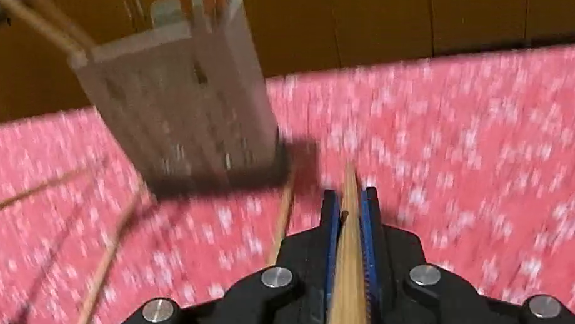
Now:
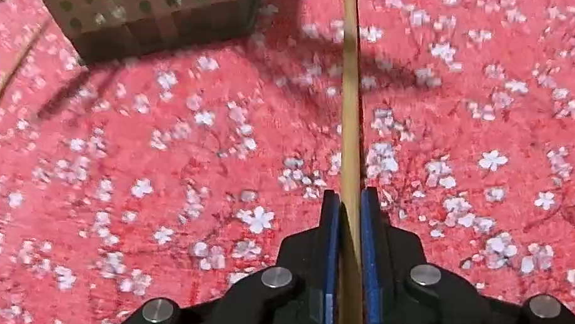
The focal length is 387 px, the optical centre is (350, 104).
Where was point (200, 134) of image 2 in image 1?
[254, 256]
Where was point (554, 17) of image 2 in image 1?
[506, 157]
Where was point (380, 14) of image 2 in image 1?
[375, 166]
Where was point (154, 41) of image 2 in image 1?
[212, 185]
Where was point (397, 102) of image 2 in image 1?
hidden
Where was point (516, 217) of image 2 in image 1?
hidden
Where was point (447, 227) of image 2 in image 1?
hidden
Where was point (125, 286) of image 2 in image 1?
out of view
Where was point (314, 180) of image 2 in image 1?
hidden
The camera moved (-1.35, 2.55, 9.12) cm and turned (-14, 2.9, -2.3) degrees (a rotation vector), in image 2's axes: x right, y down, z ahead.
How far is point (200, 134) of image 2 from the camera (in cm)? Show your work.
Same point in image 1: (254, 256)
Lens distortion: too large to triangulate
Estimated depth ≈ 16.5 cm
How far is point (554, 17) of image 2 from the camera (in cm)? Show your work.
Same point in image 1: (506, 157)
Lens distortion: too large to triangulate
Estimated depth ≈ 20.1 cm
